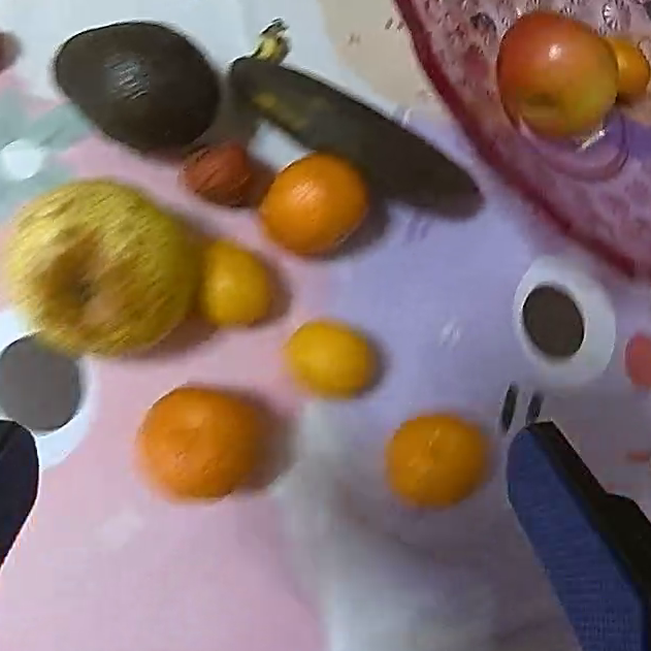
**Split the photo with one vertical cut so the dark avocado and the red apple at (x=558, y=72) land in different parts: is the red apple at (x=558, y=72) in the right or left part?**
Right.

**Picture a shutter sliding down over the image from the top. Which gets covered first: the dark avocado or the yellow apple at (x=104, y=268)?**
The dark avocado.

**Compared with the right side of the image, does the left side show more or less of the dark avocado?**
More.

**Which half of the photo could you skip when looking for the red apple at (x=558, y=72), right or left?**
Left.

**If the photo were cut along a vertical line running between the yellow apple at (x=104, y=268) and the blackened banana, which piece would hold the blackened banana, the left or right one?**
Right.

**If someone meant to list the yellow apple at (x=104, y=268) and the blackened banana from left to right but mistakenly went right to left, which would they name first, the blackened banana or the yellow apple at (x=104, y=268)?**
The blackened banana.

